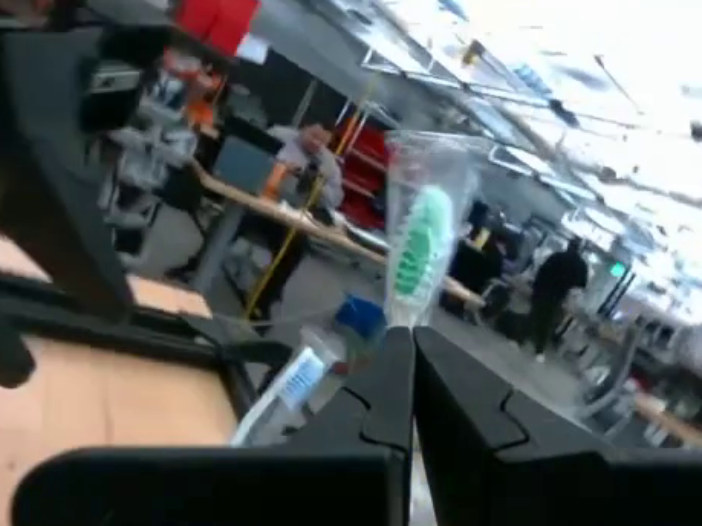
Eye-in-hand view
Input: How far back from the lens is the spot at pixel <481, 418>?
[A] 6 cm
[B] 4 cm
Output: [A]
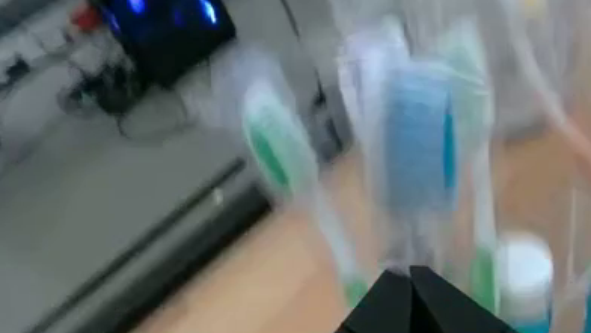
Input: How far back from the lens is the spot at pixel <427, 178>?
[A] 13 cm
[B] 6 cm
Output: [A]
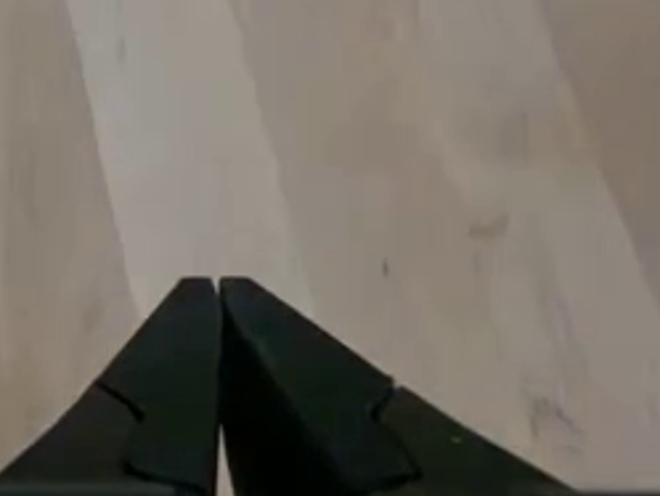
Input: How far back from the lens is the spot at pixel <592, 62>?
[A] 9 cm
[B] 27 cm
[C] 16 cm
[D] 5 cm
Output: [B]
